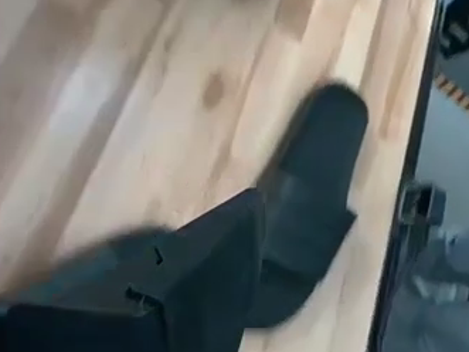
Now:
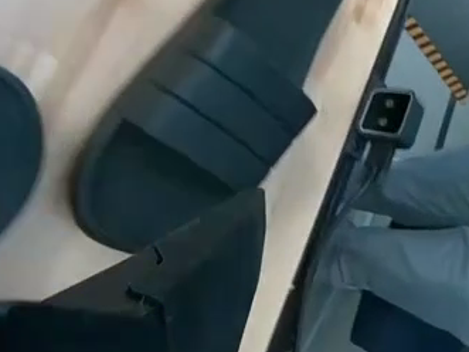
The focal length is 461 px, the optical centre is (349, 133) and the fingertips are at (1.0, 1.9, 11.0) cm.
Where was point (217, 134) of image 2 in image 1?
[295, 245]
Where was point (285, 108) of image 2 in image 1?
[333, 221]
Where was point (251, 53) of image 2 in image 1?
[306, 190]
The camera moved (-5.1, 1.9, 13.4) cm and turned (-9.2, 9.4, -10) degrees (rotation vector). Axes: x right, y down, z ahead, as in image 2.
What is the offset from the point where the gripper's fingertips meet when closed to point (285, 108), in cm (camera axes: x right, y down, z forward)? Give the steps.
In image 1: (333, 221)
Lens distortion: small
Corrected for the turn = (333, 221) rotated by (9.2, -9.4, 10) degrees = (249, 136)
Parallax in x = 249 - 285 = -36 px
Pixels from centre = 249 - 349 = -100 px
Depth = (focal length * move right - pixels from centre * move ahead) / parallax = (461 * (-5.1) - (-100) * 13.4) / (-36) = (-2351.1 - (-1340)) / (-36) = -1011.1 / (-36) = 28.1 cm
Right of the camera = (x - centre x) * depth / focal length = (285 - 349) * 28.1 / 461 = -3.9 cm
Down from the camera = (y - centre y) * depth / focal length = (108 - 133) * 28.1 / 461 = -1.5 cm
From the fingertips = (right, down, depth) - fingertips = (-3.9, -1.5, 28.1) - (1.0, 1.9, 11.0) = (-4.9, -3.4, 17.1) cm
Between the fingers? no
